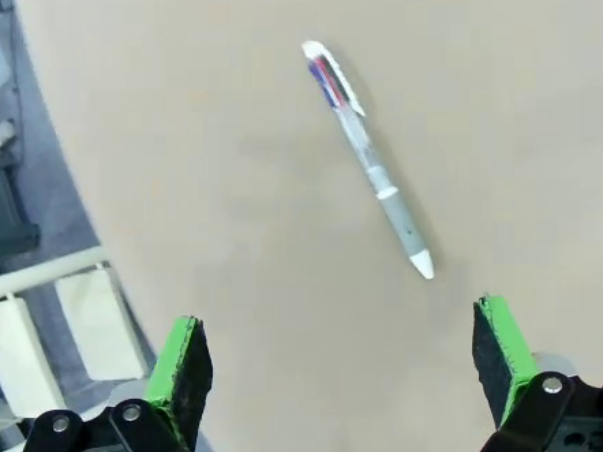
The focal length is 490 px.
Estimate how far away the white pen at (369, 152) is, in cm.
26.3
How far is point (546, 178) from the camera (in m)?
0.243
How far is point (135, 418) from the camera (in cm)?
9.1
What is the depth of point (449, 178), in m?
0.255
